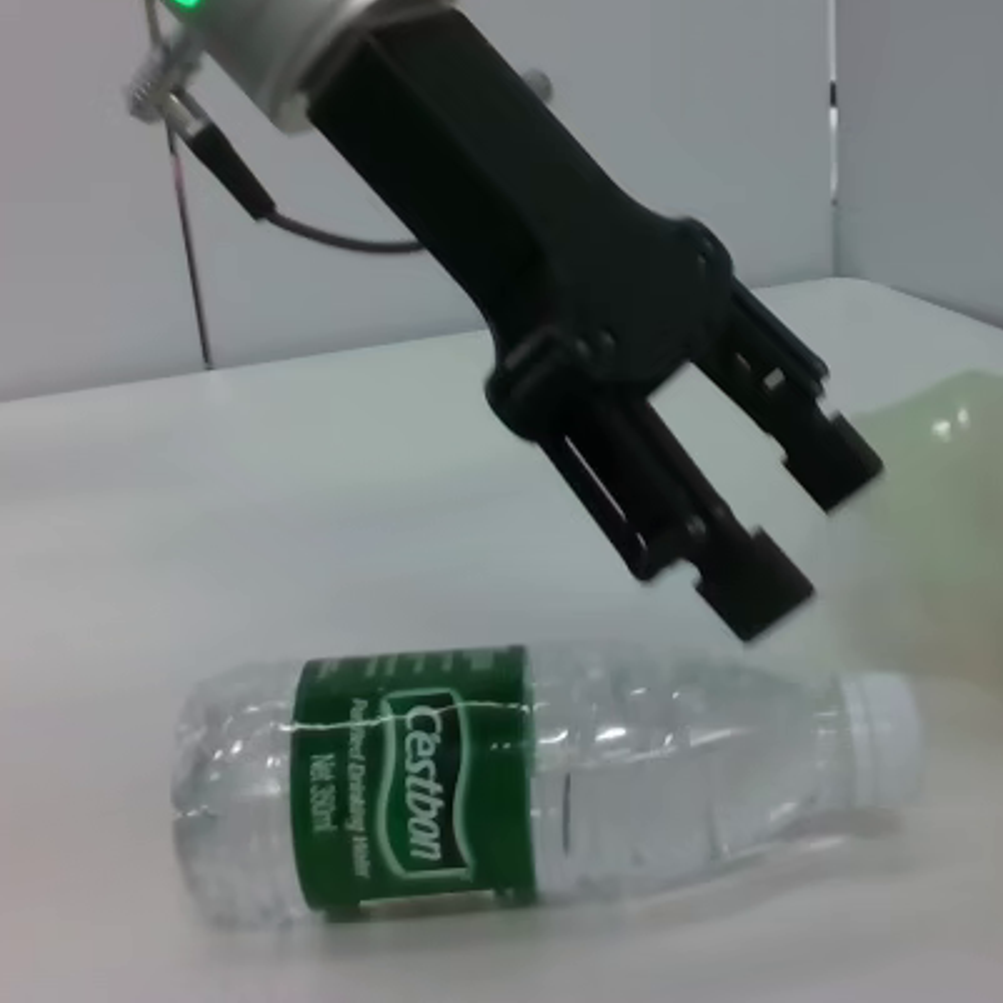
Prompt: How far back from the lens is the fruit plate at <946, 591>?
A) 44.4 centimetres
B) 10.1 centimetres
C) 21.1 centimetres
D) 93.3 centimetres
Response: A

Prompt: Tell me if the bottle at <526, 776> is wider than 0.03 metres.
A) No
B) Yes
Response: B

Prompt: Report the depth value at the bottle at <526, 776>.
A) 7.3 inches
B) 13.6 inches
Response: B

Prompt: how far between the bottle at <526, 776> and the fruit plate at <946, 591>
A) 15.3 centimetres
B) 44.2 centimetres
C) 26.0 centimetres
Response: A

